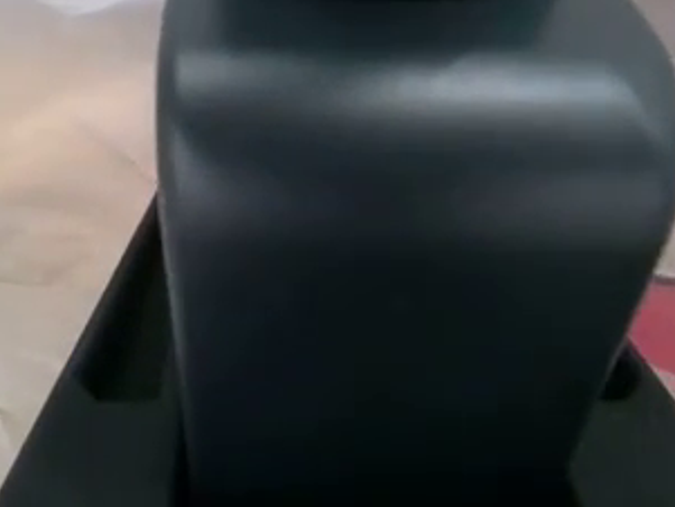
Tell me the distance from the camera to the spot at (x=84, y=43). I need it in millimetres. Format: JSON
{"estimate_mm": 192}
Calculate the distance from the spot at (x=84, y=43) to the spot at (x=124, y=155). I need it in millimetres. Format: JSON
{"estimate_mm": 32}
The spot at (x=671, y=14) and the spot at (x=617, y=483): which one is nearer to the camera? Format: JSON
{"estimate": "spot at (x=617, y=483)"}
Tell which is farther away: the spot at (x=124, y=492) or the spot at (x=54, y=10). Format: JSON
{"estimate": "spot at (x=54, y=10)"}
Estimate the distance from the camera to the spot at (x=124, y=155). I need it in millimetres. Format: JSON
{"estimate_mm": 198}
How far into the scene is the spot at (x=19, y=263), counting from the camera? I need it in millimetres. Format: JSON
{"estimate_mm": 174}
